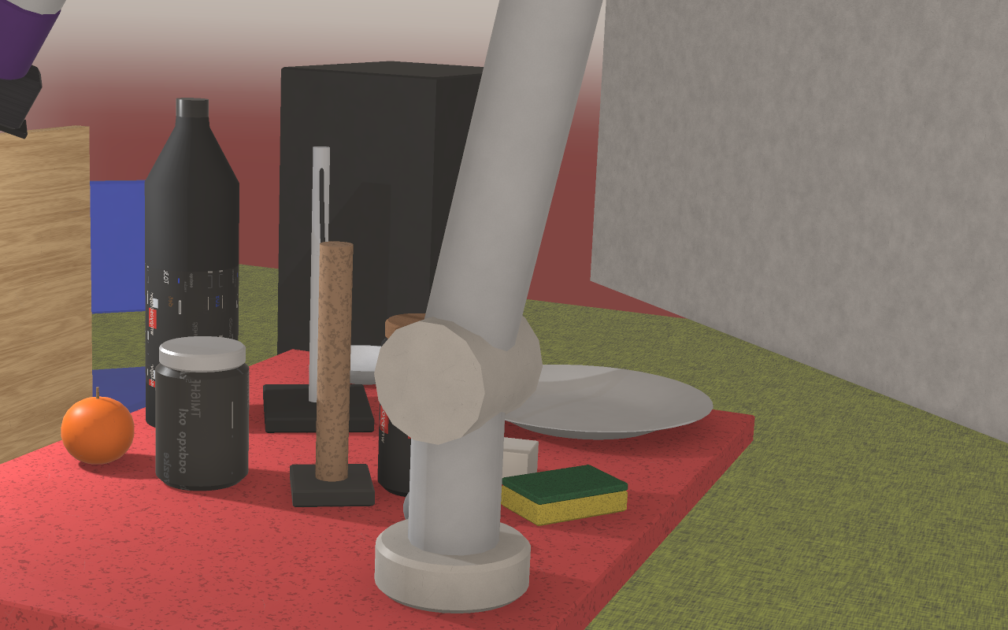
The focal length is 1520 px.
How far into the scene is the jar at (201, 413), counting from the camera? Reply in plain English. The distance from the camera to the jar at (201, 413) is 1.26 metres.
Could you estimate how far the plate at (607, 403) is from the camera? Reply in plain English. The depth at the plate at (607, 403) is 1.60 metres.
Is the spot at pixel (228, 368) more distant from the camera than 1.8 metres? Nope.
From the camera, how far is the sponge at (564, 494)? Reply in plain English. From the lens, the sponge at (564, 494) is about 1.24 metres away.
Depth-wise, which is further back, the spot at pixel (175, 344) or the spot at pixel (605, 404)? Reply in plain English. Depth comparison of the spot at pixel (175, 344) and the spot at pixel (605, 404): the farther is the spot at pixel (605, 404).
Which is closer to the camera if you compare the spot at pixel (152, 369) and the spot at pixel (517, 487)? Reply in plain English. Depth-wise, of the spot at pixel (152, 369) and the spot at pixel (517, 487), the nearer is the spot at pixel (517, 487).
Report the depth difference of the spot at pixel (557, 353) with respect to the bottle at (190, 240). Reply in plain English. From the viewpoint, the spot at pixel (557, 353) is farther than the bottle at (190, 240) by approximately 4.04 metres.
